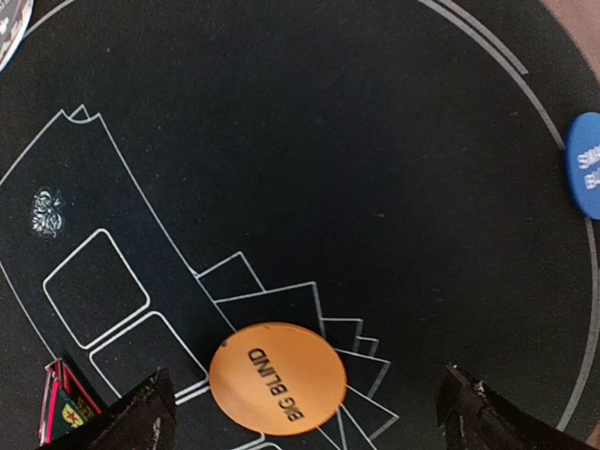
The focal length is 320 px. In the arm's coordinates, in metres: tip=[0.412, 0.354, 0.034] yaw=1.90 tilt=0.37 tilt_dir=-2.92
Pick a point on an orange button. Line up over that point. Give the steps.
Orange button: pixel (277, 377)
Spot straight below the gripper: (308, 376)
Gap right in the picture ≈ -0.010 m
Gap up in the picture ≈ 0.000 m
Picture right, in the arm's axes = (cos(yaw), sin(yaw)) = (cos(1.90), sin(1.90)) = (-0.323, 0.946)
Picture up, in the arm's axes = (-sin(yaw), cos(yaw)) = (-0.946, -0.323)
Move = gap right × picture right + gap up × picture up = -0.010 × (-0.323, 0.946) + 0.000 × (-0.946, -0.323) = (0.003, -0.009) m
Goal = tip + move = (0.412, 0.354) + (0.003, -0.009) = (0.415, 0.345) m
Length of the move = √(0.003² + (-0.009)²) = 0.009 m
Lined up before moving (within 0.02 m)? 0.009 < 0.02, so yes
